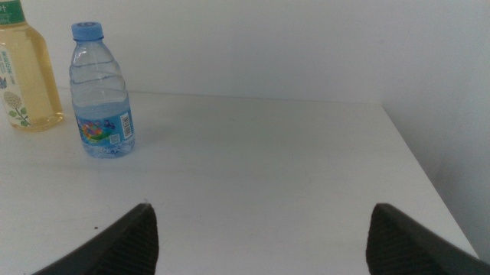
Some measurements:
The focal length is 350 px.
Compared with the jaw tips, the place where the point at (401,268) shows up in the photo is lower.
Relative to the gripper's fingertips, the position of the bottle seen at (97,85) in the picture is higher.
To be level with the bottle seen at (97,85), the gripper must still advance 12in.
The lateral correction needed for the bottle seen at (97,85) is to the left.
